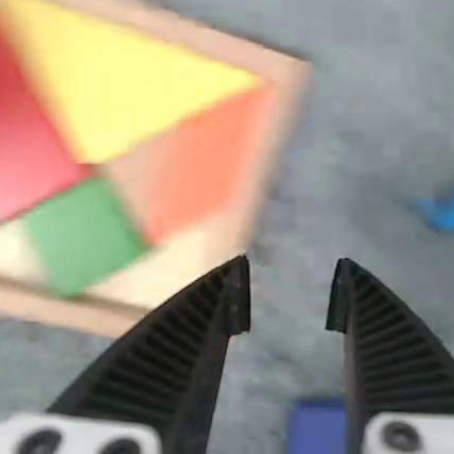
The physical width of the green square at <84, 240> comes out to 3.5 centimetres.
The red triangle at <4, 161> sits 17.2 centimetres from the camera.
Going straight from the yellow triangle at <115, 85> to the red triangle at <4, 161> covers 4.7 centimetres.
